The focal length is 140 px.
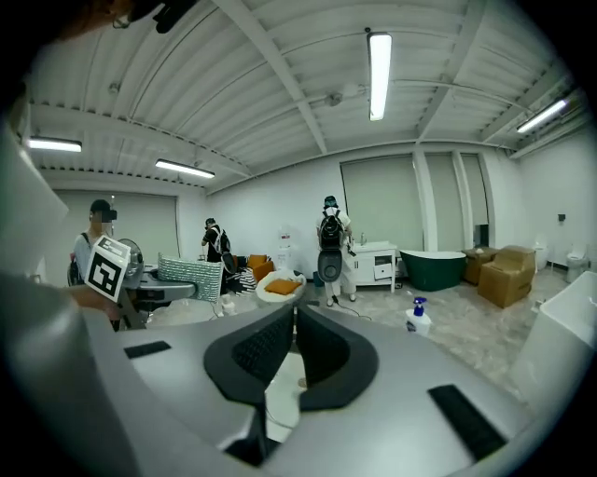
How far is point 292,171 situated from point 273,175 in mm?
491

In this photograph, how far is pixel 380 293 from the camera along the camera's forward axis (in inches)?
82.05

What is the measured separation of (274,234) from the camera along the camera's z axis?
3295 millimetres

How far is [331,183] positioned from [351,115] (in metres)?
1.33

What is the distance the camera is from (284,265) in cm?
281.0

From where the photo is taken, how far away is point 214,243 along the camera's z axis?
257.3 centimetres

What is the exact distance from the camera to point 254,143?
89.64 inches

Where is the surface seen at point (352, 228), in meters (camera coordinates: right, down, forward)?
(1.094, -0.149, 2.777)

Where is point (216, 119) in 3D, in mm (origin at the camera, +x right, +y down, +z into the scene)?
(-1146, -1635, 1474)

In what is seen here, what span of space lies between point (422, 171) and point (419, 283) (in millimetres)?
2082

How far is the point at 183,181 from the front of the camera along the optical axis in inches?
121.42

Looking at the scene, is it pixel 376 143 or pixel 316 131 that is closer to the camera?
pixel 316 131

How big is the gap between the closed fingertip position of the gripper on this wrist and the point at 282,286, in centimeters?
231.2

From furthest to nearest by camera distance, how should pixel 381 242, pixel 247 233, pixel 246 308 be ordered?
1. pixel 247 233
2. pixel 381 242
3. pixel 246 308

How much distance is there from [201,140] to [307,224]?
2.57 metres

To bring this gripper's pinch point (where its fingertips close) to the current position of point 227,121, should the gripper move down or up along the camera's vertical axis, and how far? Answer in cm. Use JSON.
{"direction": "up", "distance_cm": 170.3}

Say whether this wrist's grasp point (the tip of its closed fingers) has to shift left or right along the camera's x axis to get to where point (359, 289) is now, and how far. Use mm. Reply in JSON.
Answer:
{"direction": "right", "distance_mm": 1120}

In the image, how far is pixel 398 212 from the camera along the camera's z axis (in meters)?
2.45

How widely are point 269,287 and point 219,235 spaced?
57.40 inches

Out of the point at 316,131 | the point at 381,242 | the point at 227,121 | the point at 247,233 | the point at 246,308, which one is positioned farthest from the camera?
the point at 247,233

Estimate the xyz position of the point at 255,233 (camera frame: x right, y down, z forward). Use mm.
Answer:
(-1106, -67, 3496)

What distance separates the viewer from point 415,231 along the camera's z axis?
2.35 metres

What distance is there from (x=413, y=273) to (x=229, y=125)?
3.75m

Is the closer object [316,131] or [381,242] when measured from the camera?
[316,131]

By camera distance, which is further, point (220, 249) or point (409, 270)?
point (220, 249)

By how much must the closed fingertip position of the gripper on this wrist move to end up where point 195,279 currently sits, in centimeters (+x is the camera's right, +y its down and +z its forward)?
(-19.2, 3.2, 12.4)

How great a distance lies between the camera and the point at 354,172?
2.68 m
